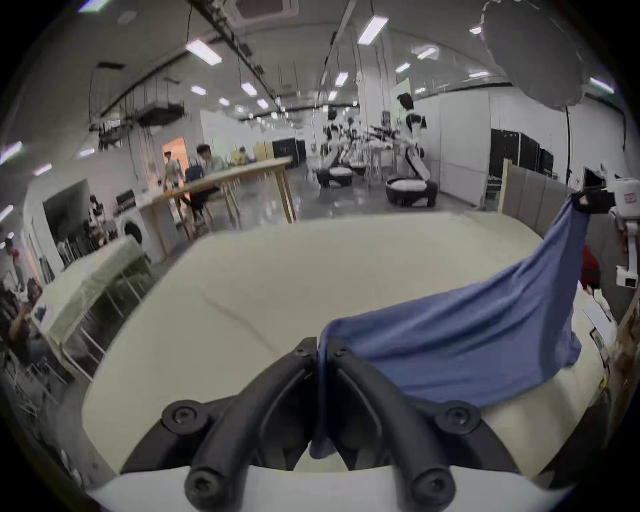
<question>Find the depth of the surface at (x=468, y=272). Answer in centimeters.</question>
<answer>49.7 centimeters.</answer>
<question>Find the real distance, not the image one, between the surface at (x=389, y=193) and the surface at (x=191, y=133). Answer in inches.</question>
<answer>261.5 inches.</answer>
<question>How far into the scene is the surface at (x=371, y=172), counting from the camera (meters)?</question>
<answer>4.240 meters.</answer>
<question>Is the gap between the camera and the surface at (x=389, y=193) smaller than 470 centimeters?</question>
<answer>Yes.</answer>
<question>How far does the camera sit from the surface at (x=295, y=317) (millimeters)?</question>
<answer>451 millimeters.</answer>
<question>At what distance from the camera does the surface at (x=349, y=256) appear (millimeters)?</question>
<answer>657 millimeters.</answer>
